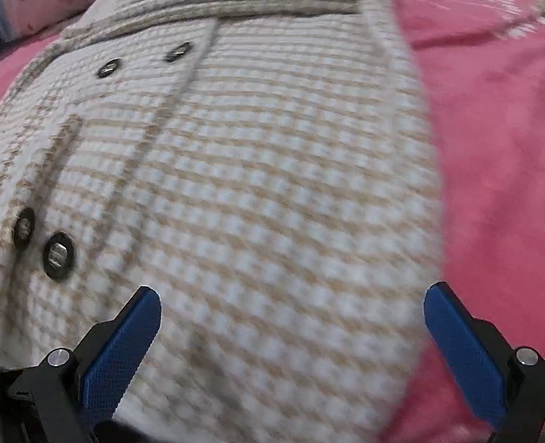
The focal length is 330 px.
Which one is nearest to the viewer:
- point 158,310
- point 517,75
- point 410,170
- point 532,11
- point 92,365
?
point 92,365

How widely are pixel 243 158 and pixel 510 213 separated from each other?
13.9 centimetres

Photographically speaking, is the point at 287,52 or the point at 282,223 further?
the point at 287,52

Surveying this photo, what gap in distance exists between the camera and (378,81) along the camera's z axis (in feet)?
0.61

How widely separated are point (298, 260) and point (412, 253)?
4.7 centimetres

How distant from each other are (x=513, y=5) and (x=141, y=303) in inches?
18.16

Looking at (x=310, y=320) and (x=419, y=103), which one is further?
(x=419, y=103)

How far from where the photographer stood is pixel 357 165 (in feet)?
0.51

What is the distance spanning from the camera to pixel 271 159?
16.2 cm

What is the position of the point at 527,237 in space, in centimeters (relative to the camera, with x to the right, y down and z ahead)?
(12.0, 1.0, 12.0)

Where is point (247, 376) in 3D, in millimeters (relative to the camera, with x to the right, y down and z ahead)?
(-11, 63, 122)

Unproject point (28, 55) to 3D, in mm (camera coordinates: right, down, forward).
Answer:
(-475, -302, 434)

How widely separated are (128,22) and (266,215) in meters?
0.29

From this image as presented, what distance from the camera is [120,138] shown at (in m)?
0.19

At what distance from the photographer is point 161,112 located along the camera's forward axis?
0.20 metres

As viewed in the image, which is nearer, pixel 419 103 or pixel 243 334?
pixel 243 334

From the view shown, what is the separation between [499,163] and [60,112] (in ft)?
1.08

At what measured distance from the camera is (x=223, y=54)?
0.23m

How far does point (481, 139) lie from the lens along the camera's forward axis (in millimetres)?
153

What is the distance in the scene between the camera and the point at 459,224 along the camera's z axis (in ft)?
0.43

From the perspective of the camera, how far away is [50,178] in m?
0.18

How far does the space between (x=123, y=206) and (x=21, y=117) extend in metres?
0.23

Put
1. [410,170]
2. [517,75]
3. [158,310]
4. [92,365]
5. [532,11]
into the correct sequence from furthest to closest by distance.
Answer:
[532,11] > [517,75] > [410,170] > [158,310] > [92,365]
